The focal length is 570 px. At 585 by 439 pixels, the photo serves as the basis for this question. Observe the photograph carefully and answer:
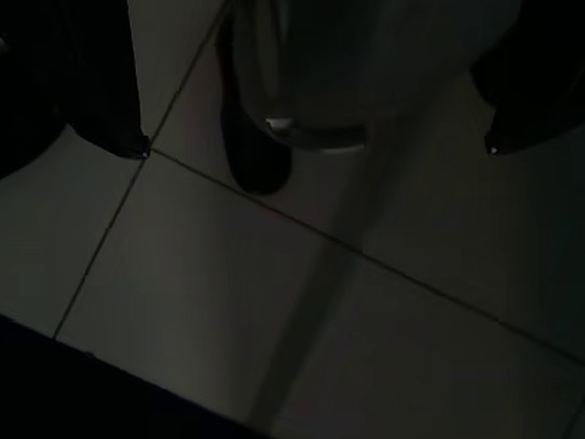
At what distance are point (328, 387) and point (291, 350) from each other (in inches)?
2.51

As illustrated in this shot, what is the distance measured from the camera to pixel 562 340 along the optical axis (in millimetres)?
715

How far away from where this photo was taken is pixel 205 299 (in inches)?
25.83

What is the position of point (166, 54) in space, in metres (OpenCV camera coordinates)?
(-0.143, -0.187, 0.642)

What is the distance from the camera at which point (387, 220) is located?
2.230 feet

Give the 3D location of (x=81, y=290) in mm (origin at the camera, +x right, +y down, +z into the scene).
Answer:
(-239, 81, 639)

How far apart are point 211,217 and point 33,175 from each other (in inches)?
8.00

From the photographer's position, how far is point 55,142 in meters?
0.631

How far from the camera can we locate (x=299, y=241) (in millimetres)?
666

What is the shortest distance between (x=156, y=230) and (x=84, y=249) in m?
0.084

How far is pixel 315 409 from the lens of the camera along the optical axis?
26.63 inches

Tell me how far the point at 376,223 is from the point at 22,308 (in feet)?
1.363

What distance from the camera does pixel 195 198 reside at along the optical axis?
65.0 centimetres

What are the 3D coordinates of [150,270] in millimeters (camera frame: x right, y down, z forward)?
(-161, 58, 647)

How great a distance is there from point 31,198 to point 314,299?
0.340 m

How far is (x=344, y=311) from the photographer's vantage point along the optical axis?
2.220ft

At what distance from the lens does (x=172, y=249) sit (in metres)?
0.649

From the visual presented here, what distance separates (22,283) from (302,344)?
1.069ft
